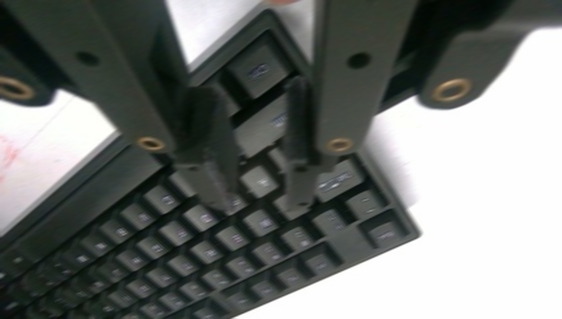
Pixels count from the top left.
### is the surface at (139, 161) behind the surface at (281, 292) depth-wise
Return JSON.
{"value": false}

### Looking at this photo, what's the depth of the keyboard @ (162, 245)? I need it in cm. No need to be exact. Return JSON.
{"value_cm": 16}

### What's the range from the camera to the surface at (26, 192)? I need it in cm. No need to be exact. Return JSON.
{"value_cm": 17}

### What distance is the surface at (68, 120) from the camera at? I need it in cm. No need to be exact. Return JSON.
{"value_cm": 15}

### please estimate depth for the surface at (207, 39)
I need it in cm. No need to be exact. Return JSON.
{"value_cm": 12}

